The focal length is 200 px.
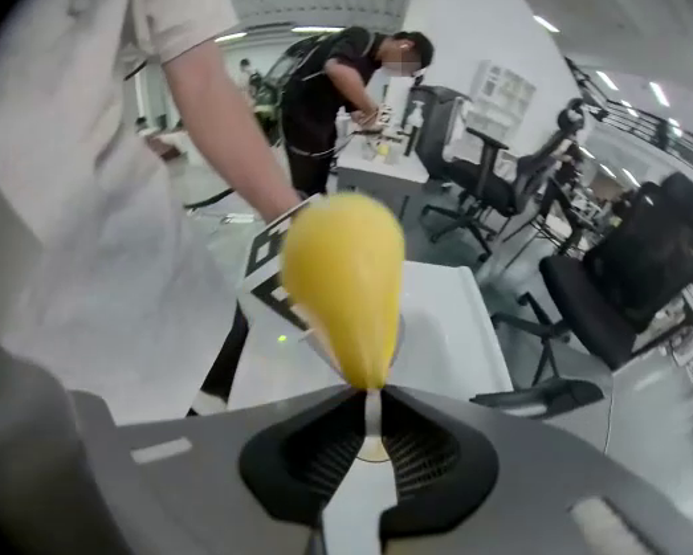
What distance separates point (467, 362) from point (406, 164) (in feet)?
3.250

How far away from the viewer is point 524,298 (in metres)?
0.926

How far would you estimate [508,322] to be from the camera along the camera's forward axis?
76.8 centimetres

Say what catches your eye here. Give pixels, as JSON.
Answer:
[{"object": "brush", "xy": [345, 277]}]

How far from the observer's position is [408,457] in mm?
71

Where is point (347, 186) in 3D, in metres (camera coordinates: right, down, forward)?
(-0.001, -0.428, 0.897)

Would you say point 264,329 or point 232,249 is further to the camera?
point 232,249

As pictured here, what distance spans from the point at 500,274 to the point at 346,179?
1.170 metres

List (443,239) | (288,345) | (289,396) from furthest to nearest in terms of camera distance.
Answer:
(443,239) > (288,345) > (289,396)

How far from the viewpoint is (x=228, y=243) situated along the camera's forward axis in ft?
5.272

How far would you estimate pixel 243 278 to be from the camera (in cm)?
11.1

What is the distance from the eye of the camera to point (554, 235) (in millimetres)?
877

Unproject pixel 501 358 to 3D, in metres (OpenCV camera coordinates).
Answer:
(0.247, 0.131, 0.249)

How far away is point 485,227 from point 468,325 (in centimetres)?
136.7

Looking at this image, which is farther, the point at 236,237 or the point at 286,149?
the point at 236,237

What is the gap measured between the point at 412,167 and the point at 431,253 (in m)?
0.569

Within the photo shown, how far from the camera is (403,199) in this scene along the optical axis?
0.924m

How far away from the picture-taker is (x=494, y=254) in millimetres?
1274
